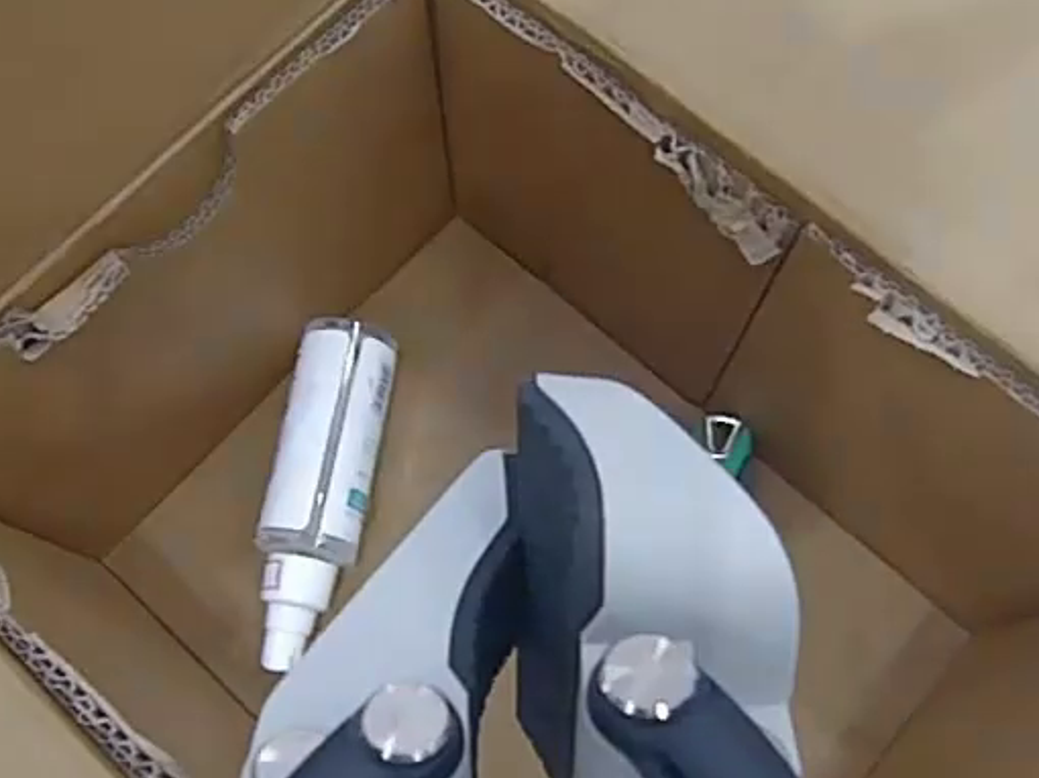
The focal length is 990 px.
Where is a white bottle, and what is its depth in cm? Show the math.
Pixel: (347, 369)
Opposite edges: (268, 486), (367, 508)
Span in the image = sqrt((367 - 268)**2 + (508 - 486)**2) = 101 px
Physical span ~ 3.8 cm
Distance from the camera = focal length * physical span / span in the image = 990 * 3.8 / 101 = 37.2 cm
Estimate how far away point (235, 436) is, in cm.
42.1
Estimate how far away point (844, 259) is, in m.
0.280
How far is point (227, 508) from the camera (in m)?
0.412
